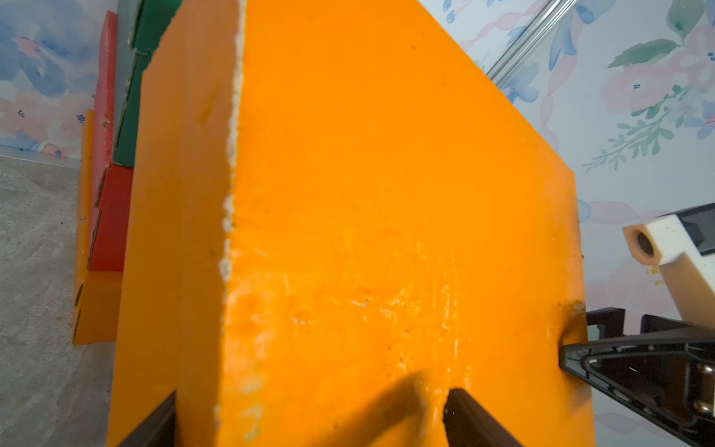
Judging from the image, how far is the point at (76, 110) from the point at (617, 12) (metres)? They're about 0.948 metres apart.
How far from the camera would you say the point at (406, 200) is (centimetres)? That's 10.1 centimetres.
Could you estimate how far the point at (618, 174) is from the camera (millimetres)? 646 millimetres, roughly.
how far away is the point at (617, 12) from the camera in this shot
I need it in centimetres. 64.7 centimetres.
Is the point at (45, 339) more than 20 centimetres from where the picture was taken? yes
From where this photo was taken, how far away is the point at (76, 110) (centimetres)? I'd estimate 40.0 centimetres.
